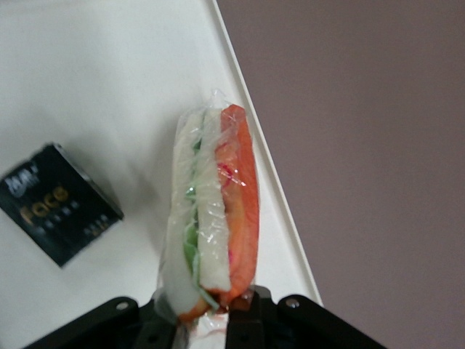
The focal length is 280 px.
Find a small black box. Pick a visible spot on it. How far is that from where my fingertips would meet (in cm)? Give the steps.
Where the fingertips would meet: at (218, 271), depth ≈ 15.5 cm
Small black box: at (60, 204), depth ≈ 19.3 cm
Forward = object depth − fingertip depth = 19.3 − 15.5 = 3.8 cm
Right of the fingertips ≈ -11.2 cm
Down from the fingertips ≈ -3.3 cm
Total distance = √(forward² + right² + down²) = √(3.8² + (-11.2)² + (-3.3)²) = 12.3 cm
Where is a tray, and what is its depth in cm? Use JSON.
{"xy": [110, 81], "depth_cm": 23.0}
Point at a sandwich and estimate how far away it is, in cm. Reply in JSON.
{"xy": [214, 219], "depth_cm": 11.2}
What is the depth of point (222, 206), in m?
0.115
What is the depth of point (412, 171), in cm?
31.9
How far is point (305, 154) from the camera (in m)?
0.281
